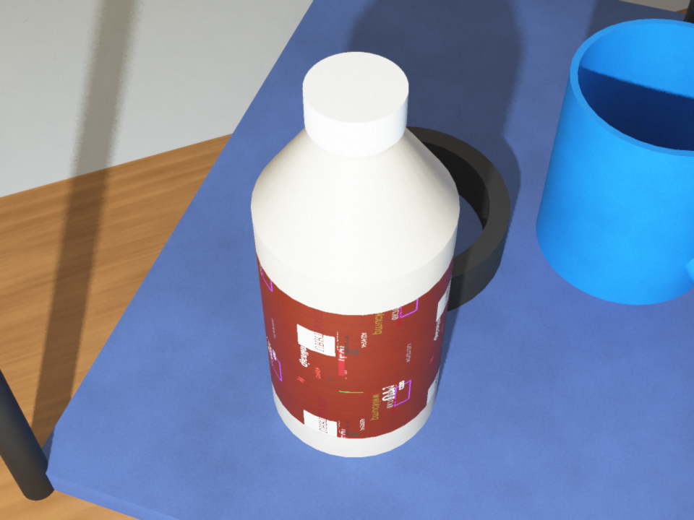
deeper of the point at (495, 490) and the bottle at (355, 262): The point at (495, 490)
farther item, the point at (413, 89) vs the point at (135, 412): The point at (413, 89)
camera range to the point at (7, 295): 45.3 cm
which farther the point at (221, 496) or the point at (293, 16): The point at (293, 16)
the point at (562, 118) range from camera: 40.0 cm
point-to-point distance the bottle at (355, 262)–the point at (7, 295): 22.2 cm
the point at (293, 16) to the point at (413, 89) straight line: 10.4 cm
